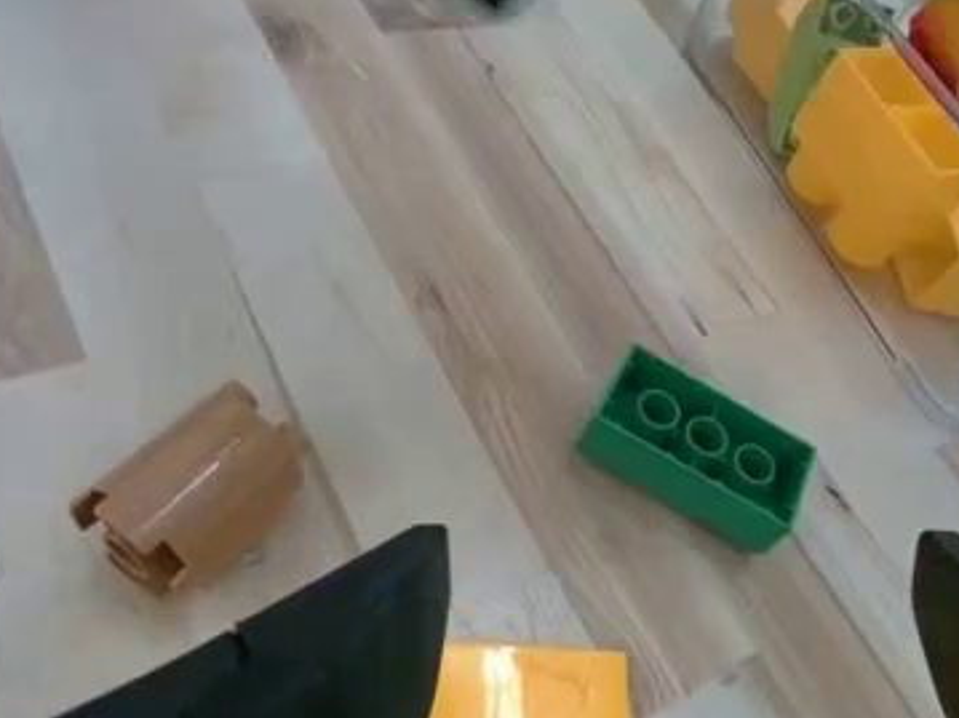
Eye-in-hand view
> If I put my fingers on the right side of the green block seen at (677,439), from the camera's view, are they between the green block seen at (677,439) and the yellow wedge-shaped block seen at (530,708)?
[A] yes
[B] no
B
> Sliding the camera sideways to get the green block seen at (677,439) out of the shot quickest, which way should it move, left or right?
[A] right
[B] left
B
